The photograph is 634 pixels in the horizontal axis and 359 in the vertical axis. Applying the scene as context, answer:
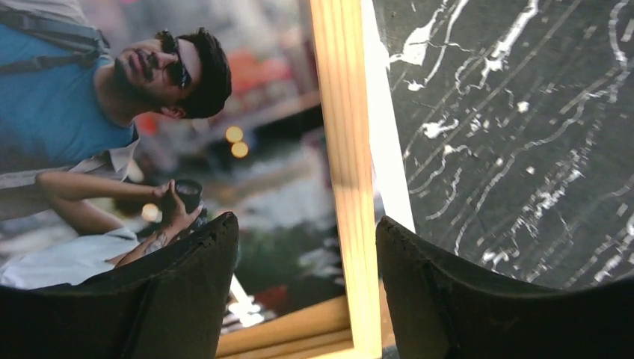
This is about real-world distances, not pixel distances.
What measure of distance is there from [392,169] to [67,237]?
0.190m

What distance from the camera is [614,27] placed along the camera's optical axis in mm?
174

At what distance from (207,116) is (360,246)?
0.366ft

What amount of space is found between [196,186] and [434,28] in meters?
0.148

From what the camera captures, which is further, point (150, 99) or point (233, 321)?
point (233, 321)

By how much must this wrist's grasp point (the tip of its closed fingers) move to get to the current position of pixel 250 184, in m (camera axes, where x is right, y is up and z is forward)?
(-0.031, 0.017, 0.032)

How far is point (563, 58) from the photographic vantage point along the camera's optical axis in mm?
178

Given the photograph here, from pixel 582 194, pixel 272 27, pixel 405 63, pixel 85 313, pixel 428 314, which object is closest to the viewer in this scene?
pixel 85 313

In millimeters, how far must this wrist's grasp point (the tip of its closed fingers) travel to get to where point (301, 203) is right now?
43

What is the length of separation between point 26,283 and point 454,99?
271 millimetres

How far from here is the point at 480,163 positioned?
204 mm

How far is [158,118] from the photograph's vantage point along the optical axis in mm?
156

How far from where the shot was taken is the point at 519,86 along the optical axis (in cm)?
18.2

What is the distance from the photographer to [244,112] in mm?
161

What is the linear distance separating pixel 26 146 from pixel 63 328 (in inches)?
5.86

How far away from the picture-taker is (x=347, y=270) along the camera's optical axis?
0.199 metres

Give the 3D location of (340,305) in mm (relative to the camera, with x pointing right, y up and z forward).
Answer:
(22, -91, 239)

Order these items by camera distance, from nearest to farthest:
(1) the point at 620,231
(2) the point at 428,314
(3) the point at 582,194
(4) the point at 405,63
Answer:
(2) the point at 428,314 → (4) the point at 405,63 → (3) the point at 582,194 → (1) the point at 620,231

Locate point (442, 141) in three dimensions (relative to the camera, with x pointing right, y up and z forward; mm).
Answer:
(78, 24, 192)

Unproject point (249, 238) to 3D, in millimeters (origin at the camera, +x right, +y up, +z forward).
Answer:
(-38, -34, 199)

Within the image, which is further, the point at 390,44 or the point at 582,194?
the point at 582,194

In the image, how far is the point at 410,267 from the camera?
10.0 cm

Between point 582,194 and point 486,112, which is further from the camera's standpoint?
point 582,194

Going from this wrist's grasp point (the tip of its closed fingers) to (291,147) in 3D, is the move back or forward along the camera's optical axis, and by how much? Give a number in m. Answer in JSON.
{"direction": "forward", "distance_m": 0.025}

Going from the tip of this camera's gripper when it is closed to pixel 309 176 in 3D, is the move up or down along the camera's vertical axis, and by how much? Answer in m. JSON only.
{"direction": "up", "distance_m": 0.021}

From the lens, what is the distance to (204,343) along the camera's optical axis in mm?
103

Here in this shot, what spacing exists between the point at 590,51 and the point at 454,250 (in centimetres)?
14.6
